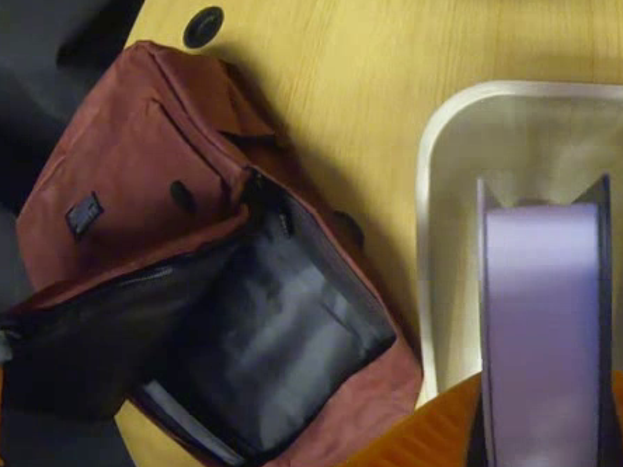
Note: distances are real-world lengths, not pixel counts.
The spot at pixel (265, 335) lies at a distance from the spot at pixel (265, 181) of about 133 mm.
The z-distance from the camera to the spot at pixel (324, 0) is 377 mm.
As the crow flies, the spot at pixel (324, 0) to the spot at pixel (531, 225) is 362 mm.
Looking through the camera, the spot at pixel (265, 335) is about 348 mm away.
